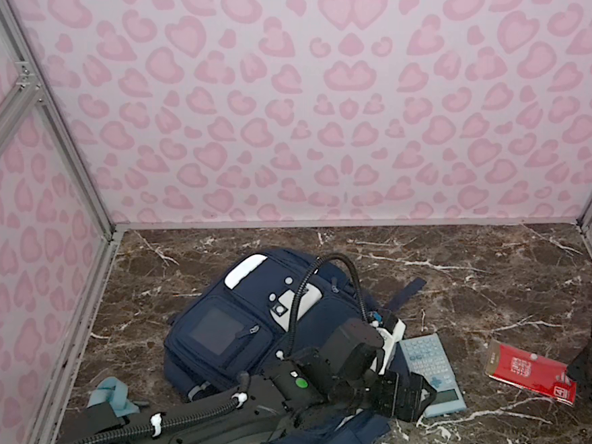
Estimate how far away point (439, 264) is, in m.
1.159
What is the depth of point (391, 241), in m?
1.200
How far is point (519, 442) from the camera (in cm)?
88.9
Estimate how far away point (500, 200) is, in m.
1.222
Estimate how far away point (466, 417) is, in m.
0.919
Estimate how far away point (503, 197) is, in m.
1.219
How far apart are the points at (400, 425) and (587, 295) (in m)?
0.522
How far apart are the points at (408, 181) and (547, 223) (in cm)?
37.2
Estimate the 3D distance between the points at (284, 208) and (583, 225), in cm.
74.3
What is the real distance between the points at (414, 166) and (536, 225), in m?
0.355
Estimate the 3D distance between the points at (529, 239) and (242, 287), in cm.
69.1
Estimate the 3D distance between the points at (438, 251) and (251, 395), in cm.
73.6
